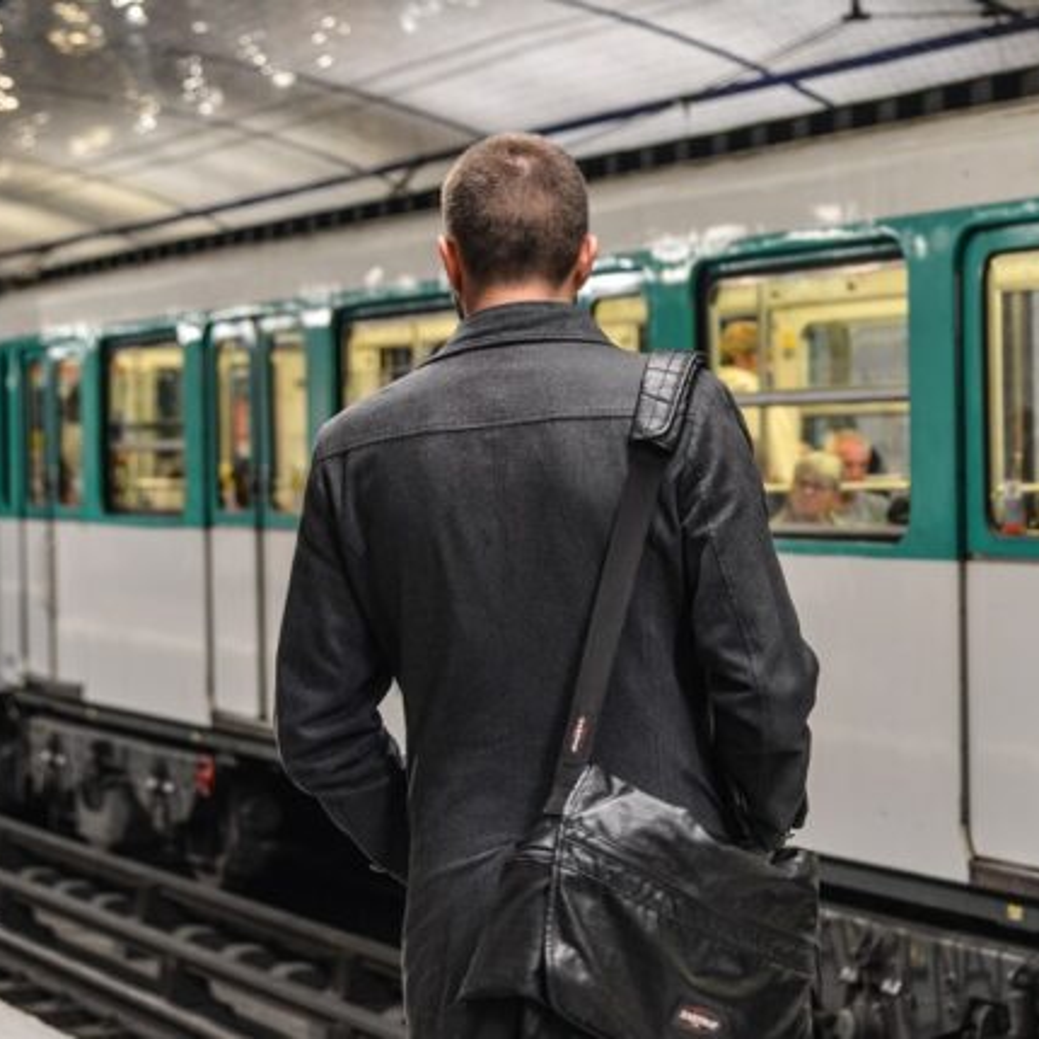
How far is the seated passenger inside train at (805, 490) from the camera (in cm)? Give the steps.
Edge pixels: (809, 451), (809, 527)
True size ~ 24.8 cm
Apparent size = 527 - 451 = 76 px
Focal length ~ 2560 px
Distance from the camera = focal length * true size / apparent size = 2560 * 24.8 / 76 = 835.4 cm
